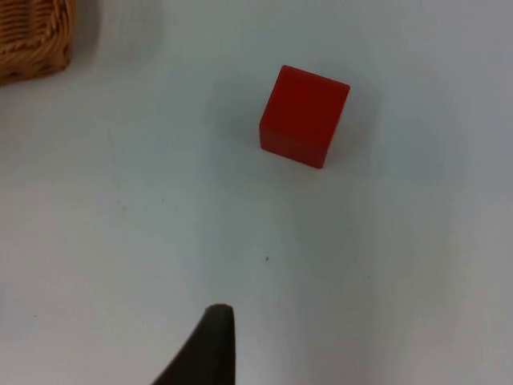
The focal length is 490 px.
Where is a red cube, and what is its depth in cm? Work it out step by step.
Position in the image: (304, 116)
Opposite edges: (286, 157), (316, 74)
Apparent size = √((316 − 286)² + (157 − 74)²) = 88 px
Actual size ≈ 6.4 cm
Depth = focal length × actual size / apparent size = 490 × 6.4 / 88 = 35.6 cm
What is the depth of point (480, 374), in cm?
33.0
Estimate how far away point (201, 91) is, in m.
0.39
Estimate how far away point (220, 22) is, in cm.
40.6
